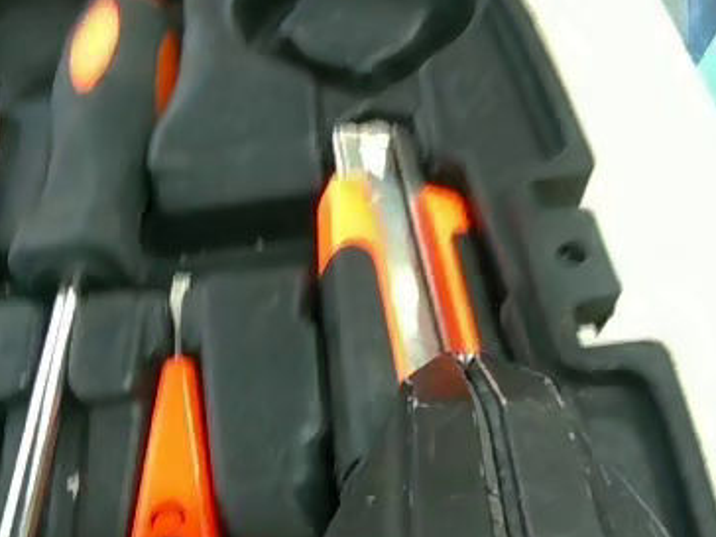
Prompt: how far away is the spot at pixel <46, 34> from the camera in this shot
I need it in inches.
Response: 8.0 inches.

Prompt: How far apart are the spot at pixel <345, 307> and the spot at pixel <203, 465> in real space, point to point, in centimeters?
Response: 3.4 centimeters.

